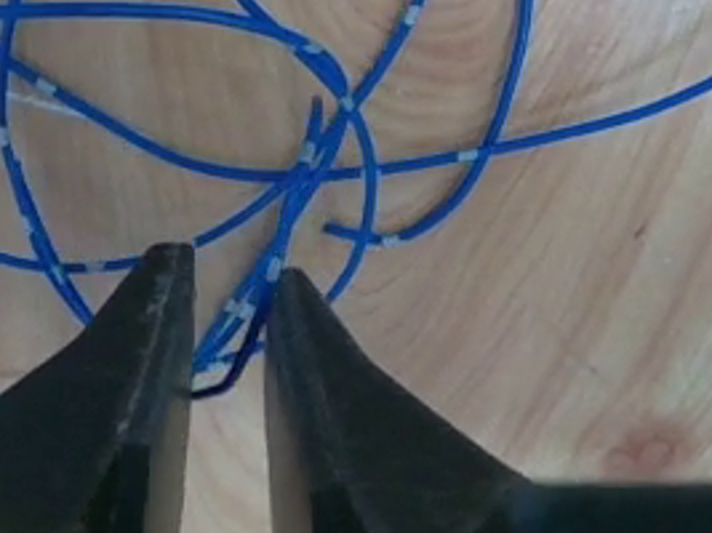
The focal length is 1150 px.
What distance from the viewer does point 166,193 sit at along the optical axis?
6.53 inches

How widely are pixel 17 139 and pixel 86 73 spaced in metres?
0.015

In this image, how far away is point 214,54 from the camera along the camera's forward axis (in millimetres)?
154

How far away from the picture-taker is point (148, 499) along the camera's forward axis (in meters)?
0.090

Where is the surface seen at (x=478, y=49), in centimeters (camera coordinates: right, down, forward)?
(1.6, -2.9, 15.4)

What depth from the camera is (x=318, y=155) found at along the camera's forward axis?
0.533 feet

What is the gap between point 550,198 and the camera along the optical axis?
167 mm

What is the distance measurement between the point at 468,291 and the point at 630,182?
1.12 inches

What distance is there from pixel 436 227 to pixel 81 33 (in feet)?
0.189

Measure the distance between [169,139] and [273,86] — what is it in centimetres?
1.7

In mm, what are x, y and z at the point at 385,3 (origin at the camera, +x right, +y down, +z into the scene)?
(4, -35, 150)

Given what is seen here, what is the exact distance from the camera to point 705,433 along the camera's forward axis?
190 millimetres

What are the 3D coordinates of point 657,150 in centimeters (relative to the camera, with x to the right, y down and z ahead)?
(4.1, -1.6, 16.3)

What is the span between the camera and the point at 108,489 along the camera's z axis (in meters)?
0.076

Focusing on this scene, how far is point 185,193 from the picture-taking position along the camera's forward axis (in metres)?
0.166

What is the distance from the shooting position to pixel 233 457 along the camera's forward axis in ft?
0.633
